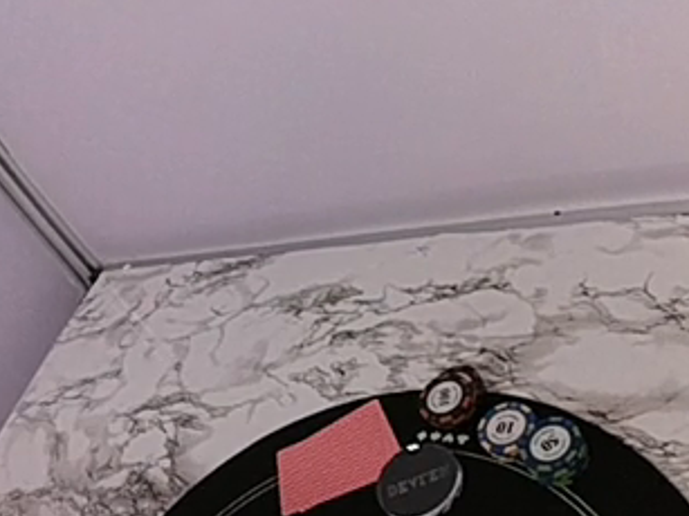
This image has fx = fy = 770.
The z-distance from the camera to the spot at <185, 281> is 864 mm.
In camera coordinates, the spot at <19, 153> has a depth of 917 mm.
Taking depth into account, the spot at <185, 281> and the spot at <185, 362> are 139 mm apart.
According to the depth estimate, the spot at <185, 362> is 750 mm from the camera.
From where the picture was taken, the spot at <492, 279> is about 629 mm away.
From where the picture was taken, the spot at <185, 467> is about 642 mm away.
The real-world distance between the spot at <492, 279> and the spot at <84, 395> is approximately 458 mm.
